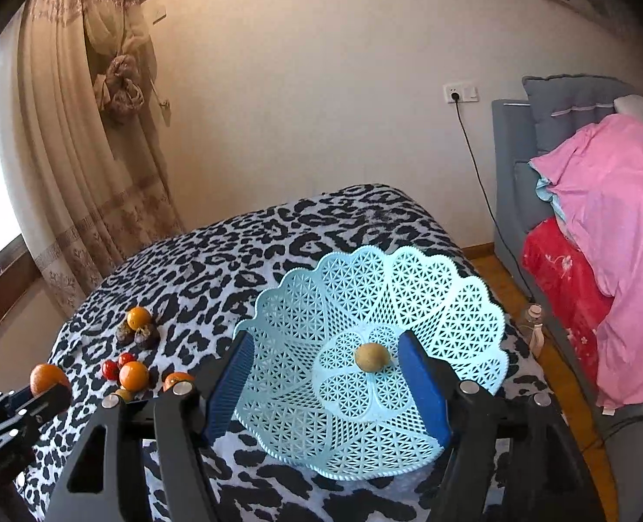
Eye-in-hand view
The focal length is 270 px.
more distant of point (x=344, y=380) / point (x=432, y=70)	Point (x=432, y=70)
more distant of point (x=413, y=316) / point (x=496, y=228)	Point (x=496, y=228)
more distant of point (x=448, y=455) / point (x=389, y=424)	Point (x=389, y=424)
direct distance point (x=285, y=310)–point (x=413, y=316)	12.5 cm
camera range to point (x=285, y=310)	26.0 cm
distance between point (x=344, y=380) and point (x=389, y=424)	5.7 cm
